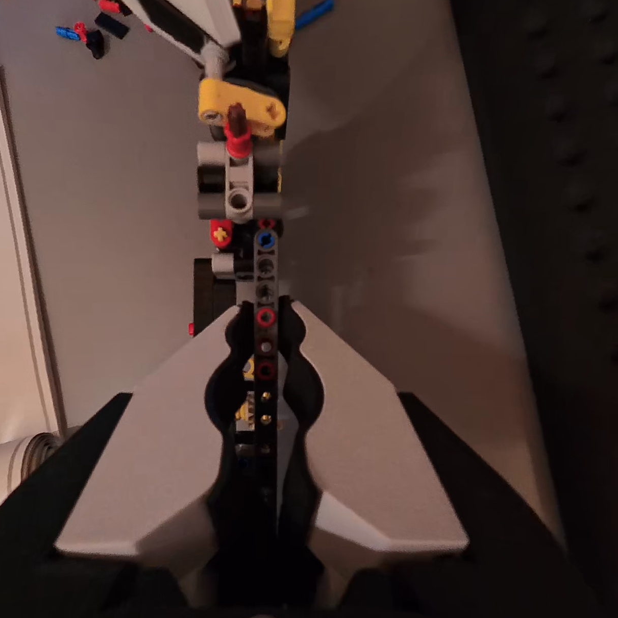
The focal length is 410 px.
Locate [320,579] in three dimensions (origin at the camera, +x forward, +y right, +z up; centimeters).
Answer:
(16.6, 0.4, -11.8)

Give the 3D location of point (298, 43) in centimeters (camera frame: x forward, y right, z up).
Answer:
(25.6, -0.9, 14.8)

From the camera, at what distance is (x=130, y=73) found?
26.6cm

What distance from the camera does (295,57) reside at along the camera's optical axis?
9.98 inches

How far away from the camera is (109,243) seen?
236 mm

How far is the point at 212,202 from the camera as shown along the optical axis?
0.397 ft

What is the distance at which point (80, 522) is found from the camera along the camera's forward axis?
60 millimetres

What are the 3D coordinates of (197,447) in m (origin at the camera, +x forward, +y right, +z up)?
(0.077, -0.023, -0.028)

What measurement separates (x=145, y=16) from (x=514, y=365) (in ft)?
0.624

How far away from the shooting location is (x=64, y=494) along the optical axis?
64 millimetres

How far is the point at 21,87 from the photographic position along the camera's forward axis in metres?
0.275

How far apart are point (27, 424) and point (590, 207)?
0.961 ft

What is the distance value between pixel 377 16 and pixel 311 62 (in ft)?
0.141

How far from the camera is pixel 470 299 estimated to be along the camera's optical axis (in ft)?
0.676

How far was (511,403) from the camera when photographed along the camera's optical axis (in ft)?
0.628
